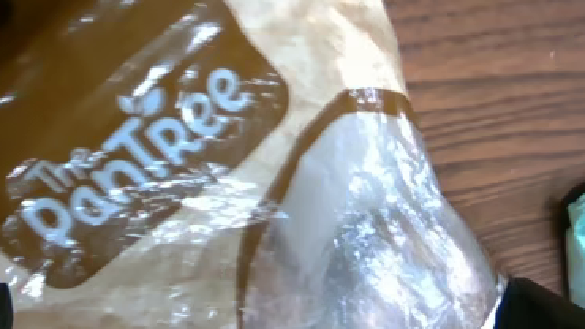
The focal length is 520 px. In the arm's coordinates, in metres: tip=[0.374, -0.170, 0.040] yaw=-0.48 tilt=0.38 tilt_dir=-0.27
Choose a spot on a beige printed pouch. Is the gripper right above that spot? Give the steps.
Beige printed pouch: pixel (116, 132)
Going straight down, the gripper lands at: (185, 195)
Gap right in the picture ~ -0.016 m
Gap up in the picture ~ 0.020 m
Picture right, in the arm's axes = (cos(yaw), sin(yaw)) = (cos(-0.48), sin(-0.48)) = (0.887, -0.462)
Picture up, in the arm's axes = (-sin(yaw), cos(yaw)) = (0.462, 0.887)
Move = gap right * picture right + gap up * picture up = -0.016 * (0.887, -0.462) + 0.020 * (0.462, 0.887) = (-0.005, 0.025) m
Goal = tip + move = (0.374, -0.170) + (-0.005, 0.025) = (0.369, -0.145) m
Distance to move = sqrt((-0.005)**2 + 0.025**2) = 0.025 m
Lined up (within 0.02 m)? 0.025 >= 0.02, so no
